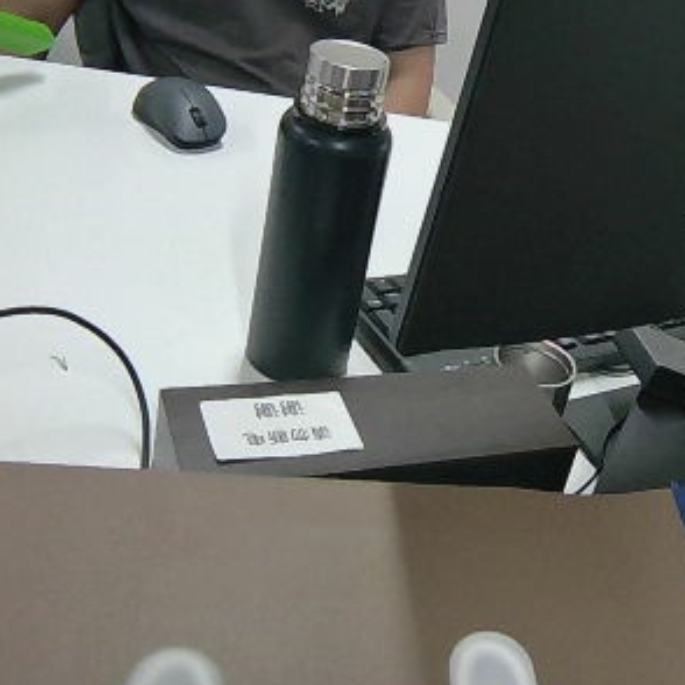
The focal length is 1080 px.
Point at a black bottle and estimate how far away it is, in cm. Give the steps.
Pixel: (334, 150)
Opposite edges: (269, 201), (375, 222)
Span in the image = sqrt((375 - 269)^2 + (222 - 201)^2) = 108 px
Actual span: about 6.6 cm
Distance from the camera = focal length * actual span / span in the image = 1080 * 6.6 / 108 = 66.0 cm
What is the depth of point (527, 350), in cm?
72.4
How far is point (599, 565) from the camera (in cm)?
49.6
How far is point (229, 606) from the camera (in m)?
0.429
